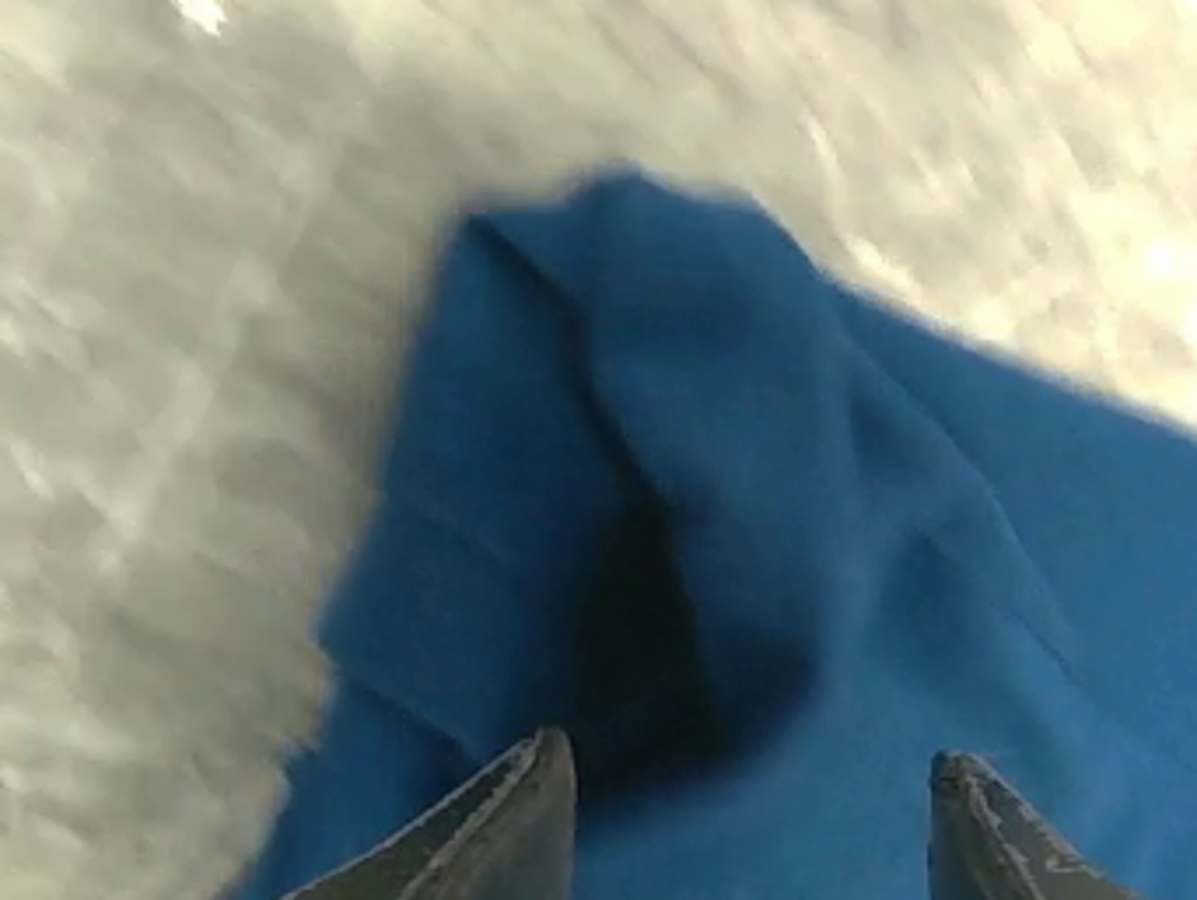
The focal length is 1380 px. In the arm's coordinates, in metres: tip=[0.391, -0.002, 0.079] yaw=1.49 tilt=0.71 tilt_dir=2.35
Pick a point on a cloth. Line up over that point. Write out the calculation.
Cloth: pixel (719, 520)
Going straight down, the gripper lands at: (595, 634)
Gap right in the image ≈ 0.014 m
Gap up in the image ≈ 0.017 m
Image right, in the arm's axes = (cos(yaw), sin(yaw)) = (cos(1.49), sin(1.49)) = (0.081, 0.997)
Image up, in the arm's axes = (-sin(yaw), cos(yaw)) = (-0.997, 0.081)
Move = gap right × image right + gap up × image up = 0.014 × (0.081, 0.997) + 0.017 × (-0.997, 0.081) = (-0.016, 0.015) m
New position = tip + move = (0.391, -0.002) + (-0.016, 0.015) = (0.375, 0.013) m
Length of the move = √((-0.016)² + 0.015²) = 0.022 m
Lined up to begin with (within 0.02 m)? 0.022 ≥ 0.02, so no
